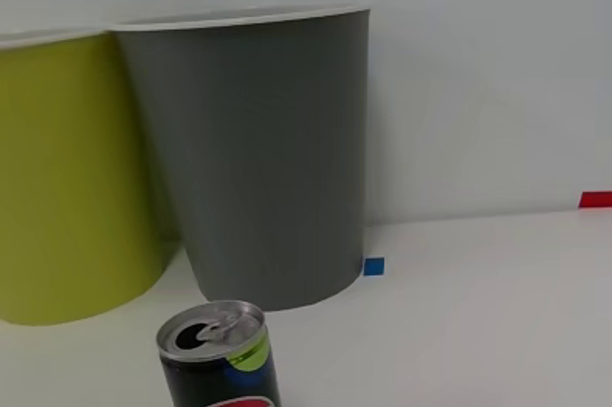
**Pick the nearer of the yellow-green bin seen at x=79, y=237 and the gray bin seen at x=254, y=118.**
The gray bin.

